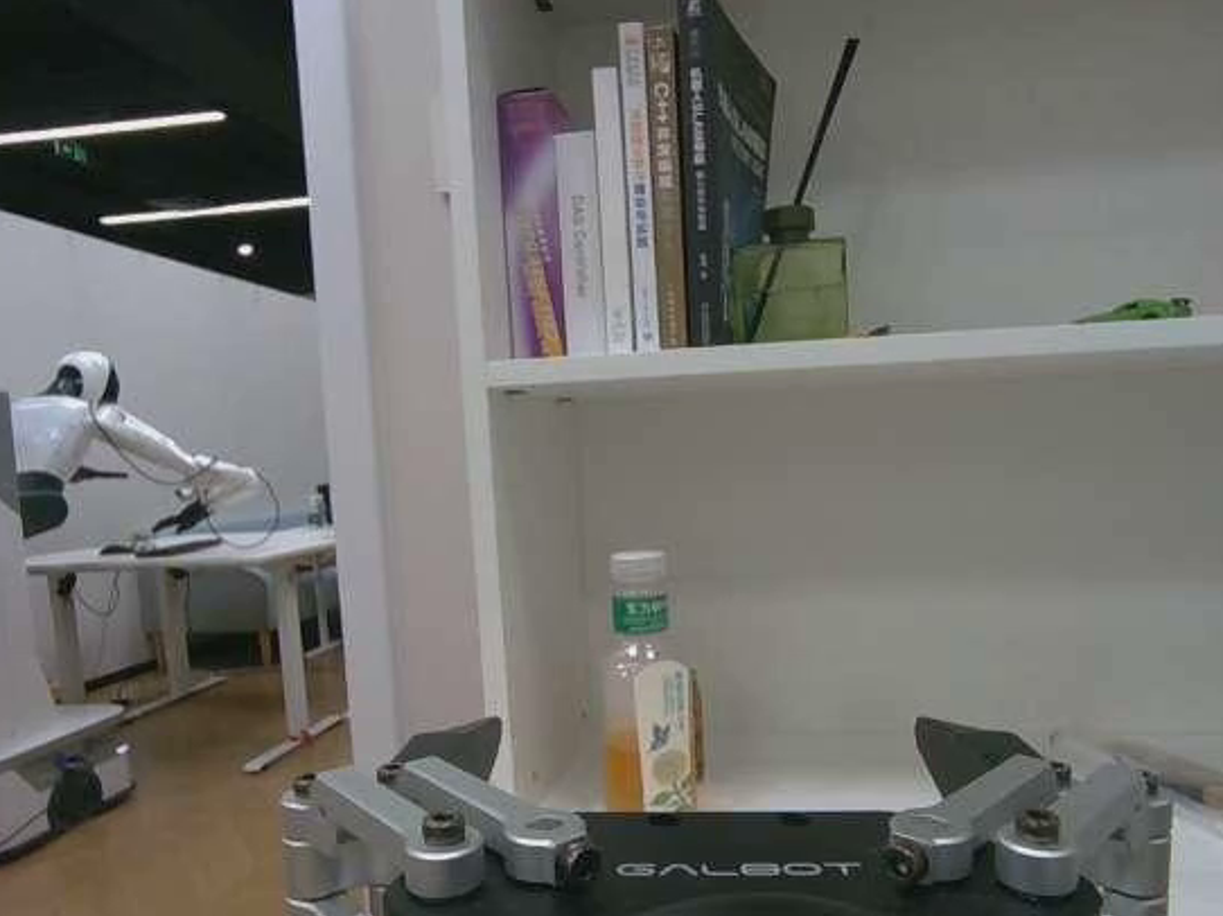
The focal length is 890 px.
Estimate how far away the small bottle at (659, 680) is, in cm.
64.9
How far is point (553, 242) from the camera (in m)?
0.66
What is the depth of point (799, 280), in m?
0.69
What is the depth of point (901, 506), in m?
0.82
